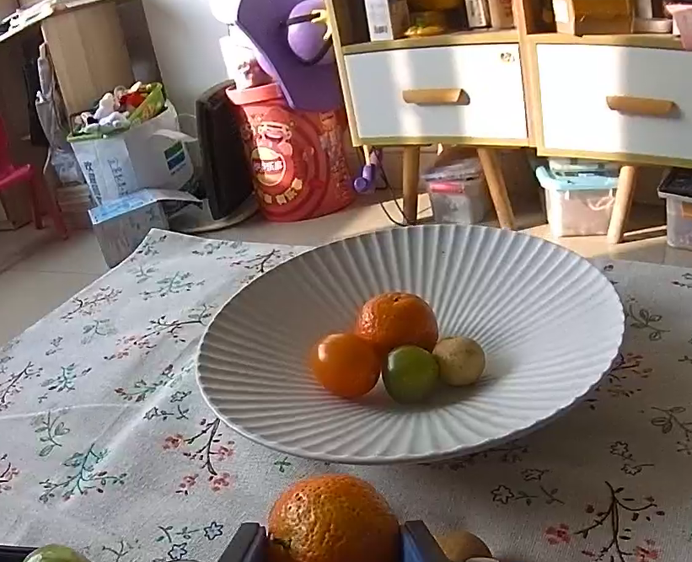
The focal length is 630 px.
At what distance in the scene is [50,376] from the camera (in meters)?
0.402

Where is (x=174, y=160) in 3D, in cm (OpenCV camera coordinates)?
(-46.5, -34.3, 167.4)

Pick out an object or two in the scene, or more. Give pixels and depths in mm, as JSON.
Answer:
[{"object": "dimpled orange mandarin", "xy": [333, 544], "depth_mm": 128}, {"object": "smooth orange round fruit", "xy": [345, 363], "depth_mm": 296}]

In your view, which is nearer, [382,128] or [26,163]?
[382,128]

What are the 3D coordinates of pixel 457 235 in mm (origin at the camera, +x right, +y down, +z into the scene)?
(68, -29, 384)

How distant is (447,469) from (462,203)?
3.599ft

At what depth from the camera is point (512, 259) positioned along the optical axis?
0.353 meters

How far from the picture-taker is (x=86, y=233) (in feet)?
5.934

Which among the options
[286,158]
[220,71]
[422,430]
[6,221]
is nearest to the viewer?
[422,430]

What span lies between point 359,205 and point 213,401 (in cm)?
128.0

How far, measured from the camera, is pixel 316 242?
138.5 centimetres

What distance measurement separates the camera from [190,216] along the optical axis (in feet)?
5.219

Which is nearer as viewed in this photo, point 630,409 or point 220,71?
point 630,409

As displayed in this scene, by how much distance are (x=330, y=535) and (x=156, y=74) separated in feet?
6.390

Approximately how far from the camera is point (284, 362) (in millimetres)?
319

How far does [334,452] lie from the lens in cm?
22.6

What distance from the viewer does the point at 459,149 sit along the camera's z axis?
1273 millimetres

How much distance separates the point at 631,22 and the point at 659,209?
0.370 m
